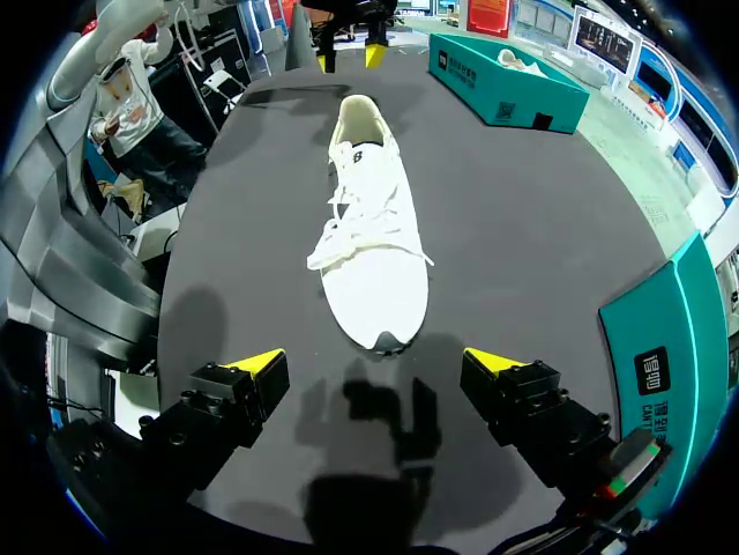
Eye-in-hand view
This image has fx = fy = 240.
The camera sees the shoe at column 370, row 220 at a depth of 8.2 inches.
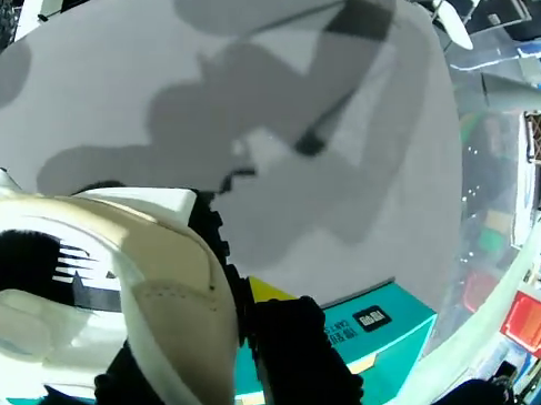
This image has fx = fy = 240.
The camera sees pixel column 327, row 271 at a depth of 15.2 inches.
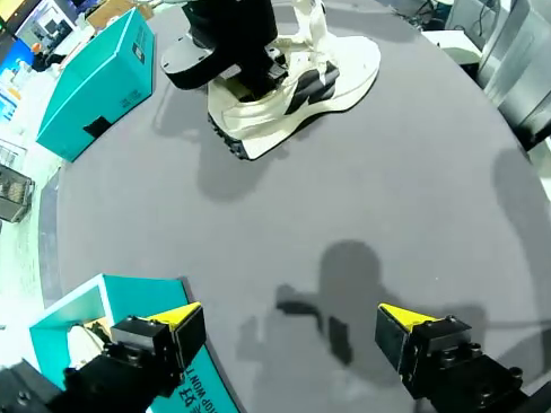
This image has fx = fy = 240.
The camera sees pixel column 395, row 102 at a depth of 12.5 inches.
